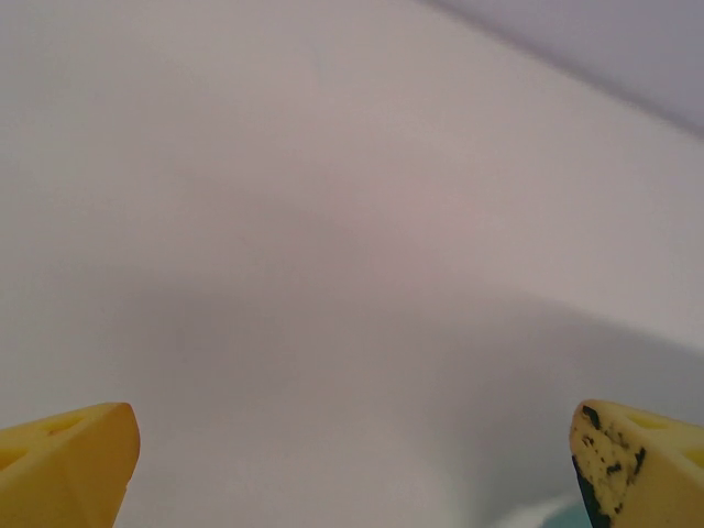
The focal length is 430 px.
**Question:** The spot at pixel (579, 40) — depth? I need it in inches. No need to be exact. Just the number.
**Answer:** 15

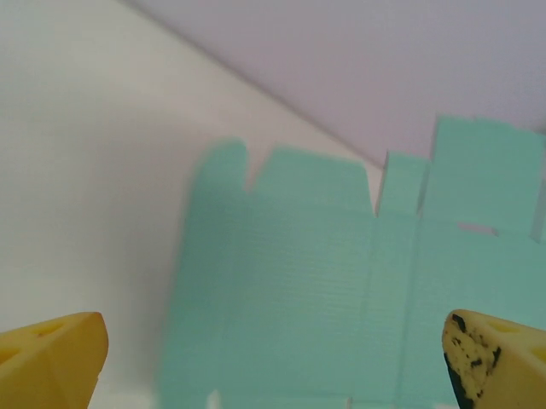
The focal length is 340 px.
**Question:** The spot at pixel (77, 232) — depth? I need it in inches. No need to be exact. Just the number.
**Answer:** 11

